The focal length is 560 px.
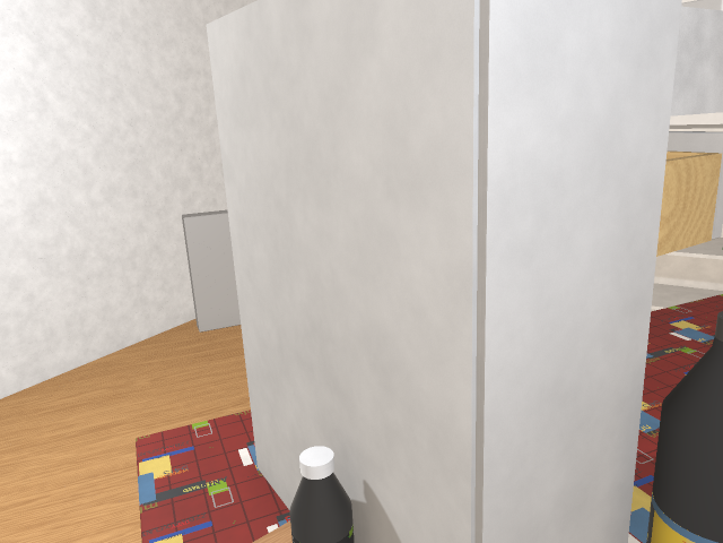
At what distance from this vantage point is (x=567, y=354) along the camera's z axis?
1.212 feet

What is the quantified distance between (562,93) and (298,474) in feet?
1.616

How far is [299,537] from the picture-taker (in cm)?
49.0

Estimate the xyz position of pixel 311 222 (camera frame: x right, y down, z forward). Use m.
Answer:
(-0.043, -0.042, 0.486)

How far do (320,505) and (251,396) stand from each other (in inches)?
10.88

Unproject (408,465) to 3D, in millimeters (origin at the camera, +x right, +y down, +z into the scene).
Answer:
(35, 145, 421)

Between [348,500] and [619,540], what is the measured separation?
231 millimetres

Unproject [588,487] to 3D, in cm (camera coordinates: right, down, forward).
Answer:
(17.0, 16.2, 41.8)

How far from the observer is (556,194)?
1.083 feet

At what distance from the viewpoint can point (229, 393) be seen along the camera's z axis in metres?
2.506

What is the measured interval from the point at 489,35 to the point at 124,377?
2.781 metres

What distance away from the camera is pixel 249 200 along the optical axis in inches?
23.88

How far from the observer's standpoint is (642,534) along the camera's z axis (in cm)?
61.4

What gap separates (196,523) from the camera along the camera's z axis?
67.6 cm

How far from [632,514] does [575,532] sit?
282mm

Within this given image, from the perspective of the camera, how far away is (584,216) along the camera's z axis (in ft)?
1.143

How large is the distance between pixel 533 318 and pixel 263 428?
46.7 centimetres

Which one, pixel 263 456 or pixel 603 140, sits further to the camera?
pixel 263 456

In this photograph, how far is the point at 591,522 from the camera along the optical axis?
0.431 m
